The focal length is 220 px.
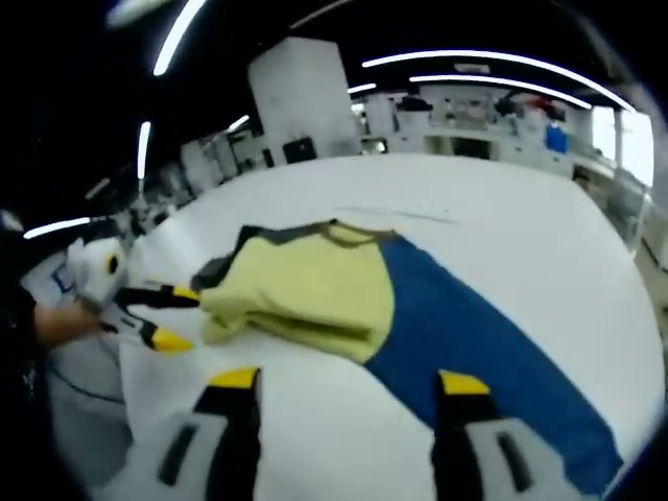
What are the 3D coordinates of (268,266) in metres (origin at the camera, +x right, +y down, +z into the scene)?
(-0.115, -0.004, 0.329)

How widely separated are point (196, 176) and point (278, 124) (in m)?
3.52

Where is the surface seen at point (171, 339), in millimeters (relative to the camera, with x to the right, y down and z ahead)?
(-182, 75, 172)

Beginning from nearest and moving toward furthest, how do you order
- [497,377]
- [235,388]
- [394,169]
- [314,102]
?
[235,388] → [497,377] → [394,169] → [314,102]

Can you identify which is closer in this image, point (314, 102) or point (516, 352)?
point (516, 352)

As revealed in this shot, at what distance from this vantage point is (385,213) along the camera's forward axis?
40.7cm

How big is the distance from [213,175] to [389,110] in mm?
4872

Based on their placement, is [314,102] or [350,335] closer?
[350,335]

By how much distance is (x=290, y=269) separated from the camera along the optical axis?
31.1 centimetres

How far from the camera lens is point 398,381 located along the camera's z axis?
15.8cm

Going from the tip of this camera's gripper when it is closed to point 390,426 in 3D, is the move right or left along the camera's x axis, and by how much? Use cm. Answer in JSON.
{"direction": "right", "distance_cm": 2.5}

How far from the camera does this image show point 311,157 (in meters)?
2.36

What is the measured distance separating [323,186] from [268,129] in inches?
104.33

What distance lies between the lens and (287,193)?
681mm

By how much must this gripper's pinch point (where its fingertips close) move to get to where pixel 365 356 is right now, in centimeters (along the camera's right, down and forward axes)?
(0.9, 2.2, 5.5)

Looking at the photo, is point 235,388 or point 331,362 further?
point 331,362

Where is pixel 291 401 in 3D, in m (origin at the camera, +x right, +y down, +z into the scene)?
(-0.044, 0.113, 0.161)

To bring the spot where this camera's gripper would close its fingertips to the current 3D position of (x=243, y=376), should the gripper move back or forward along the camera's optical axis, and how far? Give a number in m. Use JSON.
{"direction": "back", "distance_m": 0.036}

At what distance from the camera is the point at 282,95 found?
6.715ft

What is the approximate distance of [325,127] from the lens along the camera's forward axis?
2308 mm

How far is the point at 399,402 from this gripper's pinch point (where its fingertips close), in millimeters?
61

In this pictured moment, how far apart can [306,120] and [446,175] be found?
2.34 m

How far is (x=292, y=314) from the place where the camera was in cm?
21.0

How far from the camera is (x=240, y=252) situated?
1.170 feet

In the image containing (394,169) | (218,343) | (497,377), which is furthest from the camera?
(394,169)

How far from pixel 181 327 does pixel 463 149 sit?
10.425ft

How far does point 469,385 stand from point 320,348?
5.74 inches
